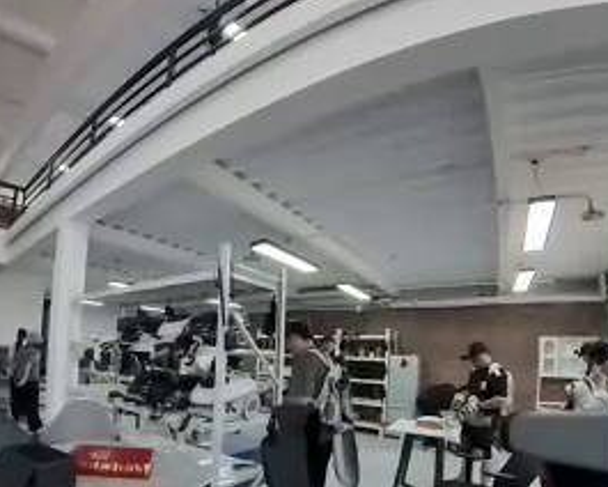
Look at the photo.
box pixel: <26, 474>
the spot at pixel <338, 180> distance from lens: 3.23 m.
